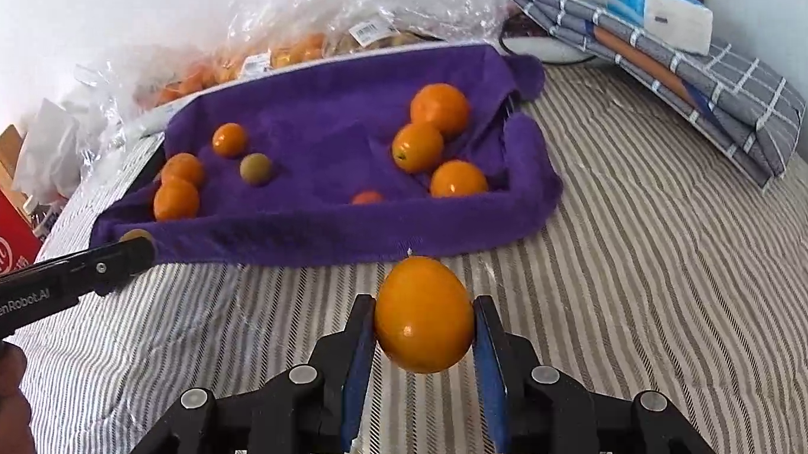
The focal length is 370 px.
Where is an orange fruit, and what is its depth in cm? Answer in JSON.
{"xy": [424, 327], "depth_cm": 10.1}
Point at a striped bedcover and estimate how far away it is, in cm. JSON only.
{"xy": [707, 289], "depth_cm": 15.5}
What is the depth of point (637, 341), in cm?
14.6
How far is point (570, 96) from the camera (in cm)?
30.1
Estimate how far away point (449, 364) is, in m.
0.10
